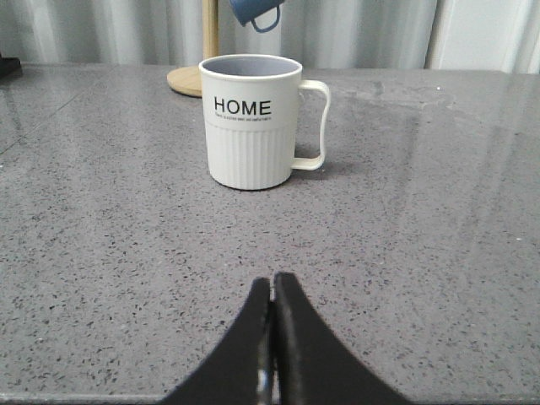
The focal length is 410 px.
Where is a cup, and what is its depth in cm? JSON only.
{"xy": [250, 90], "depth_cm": 30.7}
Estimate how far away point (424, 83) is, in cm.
67.5
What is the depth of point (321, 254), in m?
0.283
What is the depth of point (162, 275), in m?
0.261
